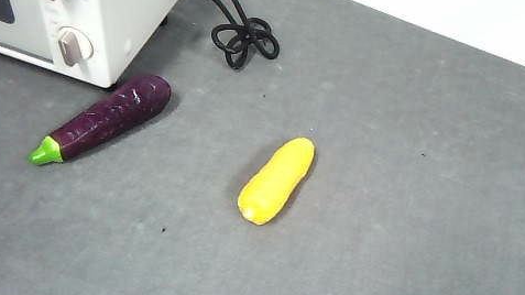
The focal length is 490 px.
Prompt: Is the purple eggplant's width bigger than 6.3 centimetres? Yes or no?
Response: No

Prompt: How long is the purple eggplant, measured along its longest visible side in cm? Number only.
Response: 16.6

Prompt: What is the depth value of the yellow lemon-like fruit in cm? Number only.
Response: 52.1

